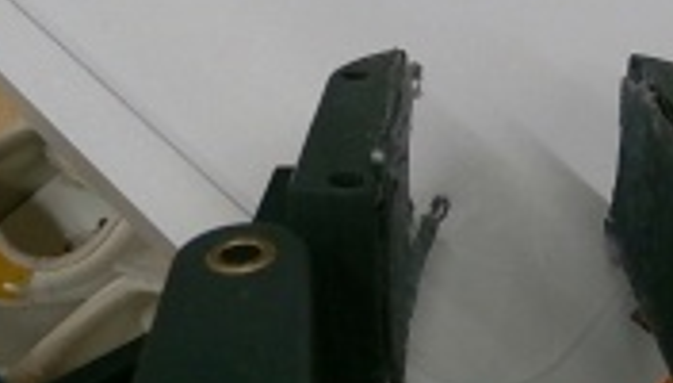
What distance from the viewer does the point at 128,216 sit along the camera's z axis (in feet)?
0.394

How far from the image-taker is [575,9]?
0.426 feet

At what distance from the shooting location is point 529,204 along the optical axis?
111mm

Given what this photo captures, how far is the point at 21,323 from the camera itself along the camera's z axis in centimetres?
23.3

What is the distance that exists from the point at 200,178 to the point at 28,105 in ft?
0.098

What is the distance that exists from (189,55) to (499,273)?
2.31 inches

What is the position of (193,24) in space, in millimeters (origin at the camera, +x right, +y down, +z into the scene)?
(-22, -27, 134)

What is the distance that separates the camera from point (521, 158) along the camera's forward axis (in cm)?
11.5

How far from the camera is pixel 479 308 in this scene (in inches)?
4.09

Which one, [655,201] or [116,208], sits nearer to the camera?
[655,201]

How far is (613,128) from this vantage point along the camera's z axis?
0.116m

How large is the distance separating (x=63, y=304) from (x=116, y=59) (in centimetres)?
11.5

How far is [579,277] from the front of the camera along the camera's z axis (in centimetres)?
10.4

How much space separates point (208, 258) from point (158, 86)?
6.6 centimetres

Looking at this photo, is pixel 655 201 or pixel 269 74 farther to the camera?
pixel 269 74

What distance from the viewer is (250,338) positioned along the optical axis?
5.9 centimetres

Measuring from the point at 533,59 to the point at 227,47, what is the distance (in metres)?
0.048

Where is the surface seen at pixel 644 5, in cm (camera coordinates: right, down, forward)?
(5.0, -3.0, 12.9)

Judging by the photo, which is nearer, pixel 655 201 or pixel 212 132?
pixel 655 201

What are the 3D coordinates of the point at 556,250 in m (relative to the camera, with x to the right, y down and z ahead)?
(0.029, 0.008, 0.107)
